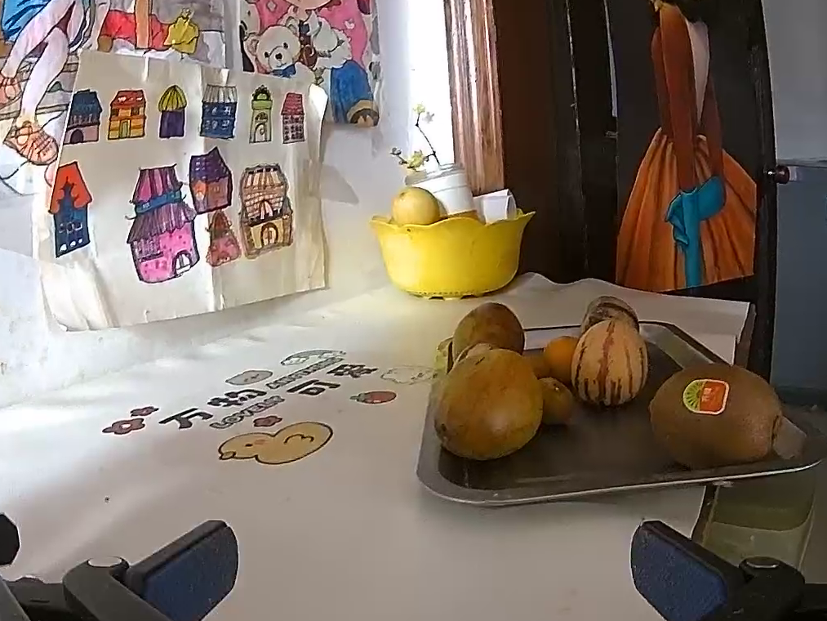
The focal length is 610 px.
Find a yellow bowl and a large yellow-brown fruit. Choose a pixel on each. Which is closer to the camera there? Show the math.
Yellow bowl: pixel (460, 256), depth ≈ 70.8 cm
Large yellow-brown fruit: pixel (492, 400), depth ≈ 29.5 cm
Compare the depths: 29.5 < 70.8
Closer: large yellow-brown fruit
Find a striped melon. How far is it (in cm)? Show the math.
Location: (611, 364)
Edge pixels: (610, 320), (610, 406)
Apparent span = 406 - 320 = 86 px
True span ≈ 5.3 cm
Distance from the camera = focal length * true span / apparent span = 610 * 5.3 / 86 = 37.6 cm
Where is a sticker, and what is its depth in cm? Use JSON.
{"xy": [705, 396], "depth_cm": 25.8}
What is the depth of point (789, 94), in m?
2.02
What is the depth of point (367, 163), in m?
0.80
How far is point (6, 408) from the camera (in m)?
0.41
